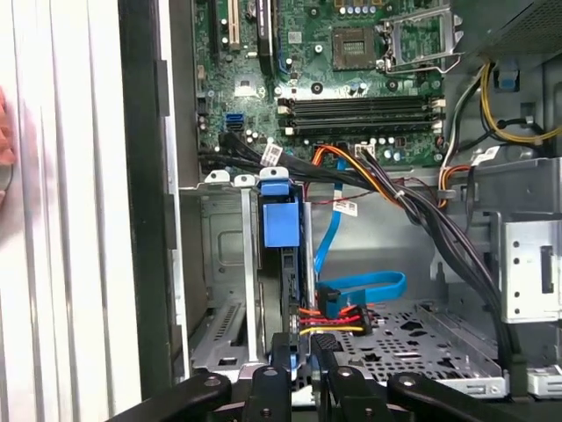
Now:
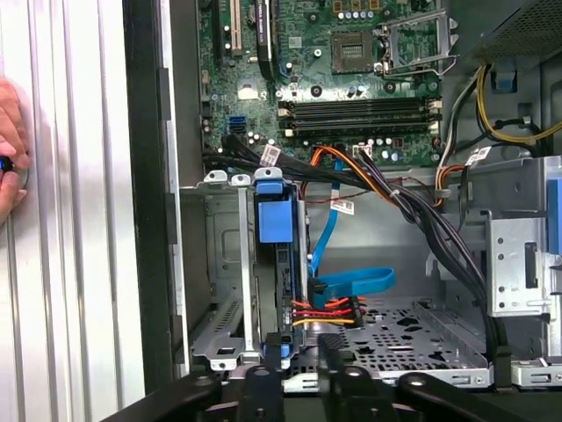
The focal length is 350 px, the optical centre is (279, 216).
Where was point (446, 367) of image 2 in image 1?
[458, 375]
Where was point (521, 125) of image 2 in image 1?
[523, 125]
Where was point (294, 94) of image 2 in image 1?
[294, 91]
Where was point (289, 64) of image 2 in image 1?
[289, 60]
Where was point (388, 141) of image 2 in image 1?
[391, 140]
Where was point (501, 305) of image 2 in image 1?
[517, 311]
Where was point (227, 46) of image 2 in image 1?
[225, 40]
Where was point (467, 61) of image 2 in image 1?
[471, 60]
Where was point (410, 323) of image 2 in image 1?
[414, 327]
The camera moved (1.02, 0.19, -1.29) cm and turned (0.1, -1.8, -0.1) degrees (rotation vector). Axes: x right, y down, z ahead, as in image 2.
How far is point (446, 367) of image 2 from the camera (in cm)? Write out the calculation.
In image 1: (458, 375)
Lens distortion: small
With the camera's turn undone = (458, 375) rotated by (-0.1, 1.8, 0.1) degrees = (472, 379)
Shift in x = 472 - 446 = 26 px
Pixels from centre = 472 - 279 = 193 px
Depth = (focal length * move right - pixels from centre * move ahead) / shift = (350 * 1.02 - 193 * (-1.29)) / 26 = (357 - (-248.97)) / 26 = 605.97 / 26 = 23.3 cm
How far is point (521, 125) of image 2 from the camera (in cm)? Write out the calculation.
In image 1: (523, 125)
Lens distortion: small
With the camera's turn undone = (523, 125) rotated by (-0.1, 1.8, 0.1) degrees = (540, 124)
Shift in x = 540 - 521 = 19 px
Pixels from centre = 540 - 279 = 261 px
Depth = (focal length * move right - pixels from centre * move ahead) / shift = (350 * 1.02 - 261 * (-1.29)) / 19 = (357 - (-336.69)) / 19 = 693.69 / 19 = 36.5 cm
